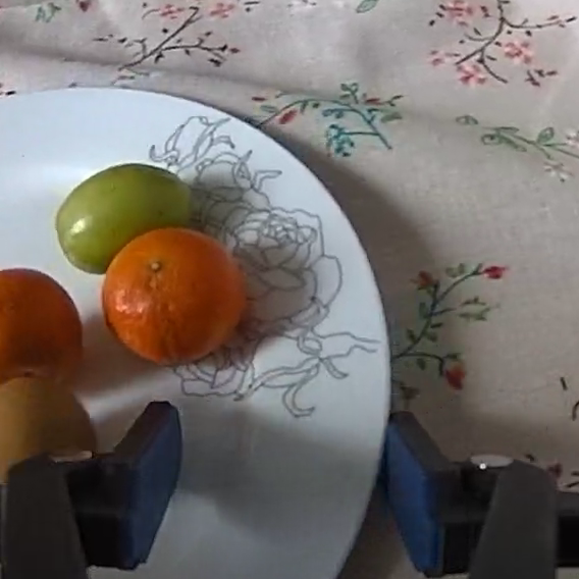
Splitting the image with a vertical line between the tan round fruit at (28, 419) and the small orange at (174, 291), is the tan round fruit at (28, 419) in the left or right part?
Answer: Left
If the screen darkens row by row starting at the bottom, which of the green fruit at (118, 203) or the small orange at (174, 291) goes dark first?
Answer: The small orange
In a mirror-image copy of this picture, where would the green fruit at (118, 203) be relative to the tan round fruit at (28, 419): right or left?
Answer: Left
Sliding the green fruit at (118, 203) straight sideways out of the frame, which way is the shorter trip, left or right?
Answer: Left
